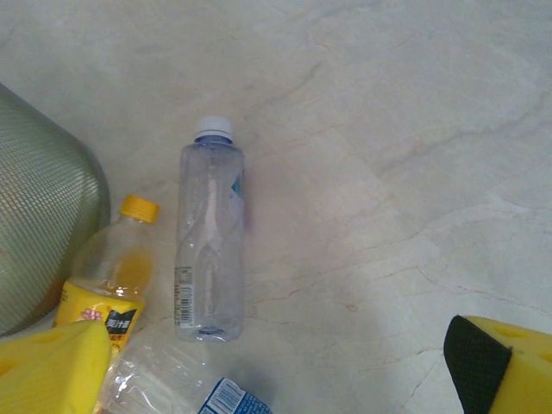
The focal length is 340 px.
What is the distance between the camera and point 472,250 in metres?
0.286

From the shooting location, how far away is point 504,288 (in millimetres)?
277

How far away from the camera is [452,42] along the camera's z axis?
12.87 inches

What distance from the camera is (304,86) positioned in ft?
1.092

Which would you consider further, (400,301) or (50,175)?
(400,301)

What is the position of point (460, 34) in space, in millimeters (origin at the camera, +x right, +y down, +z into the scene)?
(184, -169, 328)

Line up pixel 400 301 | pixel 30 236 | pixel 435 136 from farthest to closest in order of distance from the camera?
pixel 435 136 → pixel 400 301 → pixel 30 236

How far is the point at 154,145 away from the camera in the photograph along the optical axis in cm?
33.6

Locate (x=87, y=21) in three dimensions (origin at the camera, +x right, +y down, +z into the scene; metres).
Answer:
(-0.206, -0.208, 0.376)

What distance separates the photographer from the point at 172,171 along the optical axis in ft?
1.077

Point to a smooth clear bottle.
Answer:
(210,259)

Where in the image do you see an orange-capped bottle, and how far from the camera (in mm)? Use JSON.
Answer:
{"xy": [108, 285], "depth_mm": 255}

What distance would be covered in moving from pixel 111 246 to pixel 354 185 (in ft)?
0.695

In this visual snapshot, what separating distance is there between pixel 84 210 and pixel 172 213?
74 mm

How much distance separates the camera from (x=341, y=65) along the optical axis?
1.095 feet

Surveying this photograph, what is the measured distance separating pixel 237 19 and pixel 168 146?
15.5cm

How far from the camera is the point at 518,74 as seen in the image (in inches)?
12.34

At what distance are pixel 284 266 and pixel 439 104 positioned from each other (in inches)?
8.21

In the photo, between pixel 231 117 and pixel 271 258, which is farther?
pixel 231 117
